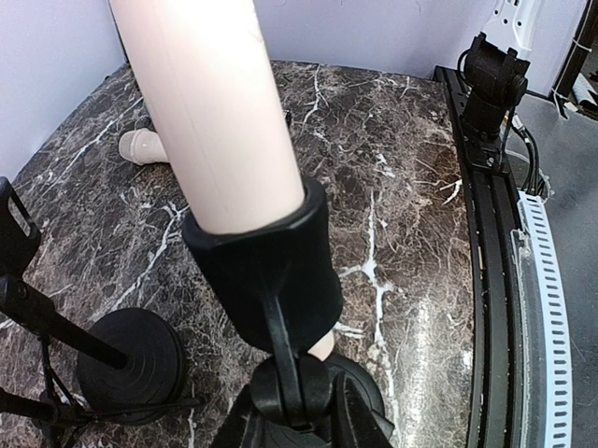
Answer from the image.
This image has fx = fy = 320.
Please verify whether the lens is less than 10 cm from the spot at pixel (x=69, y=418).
no
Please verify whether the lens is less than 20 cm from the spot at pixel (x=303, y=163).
no
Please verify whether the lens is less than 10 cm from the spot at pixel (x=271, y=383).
yes
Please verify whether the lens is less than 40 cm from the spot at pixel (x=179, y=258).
yes
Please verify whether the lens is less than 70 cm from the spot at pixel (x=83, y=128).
yes
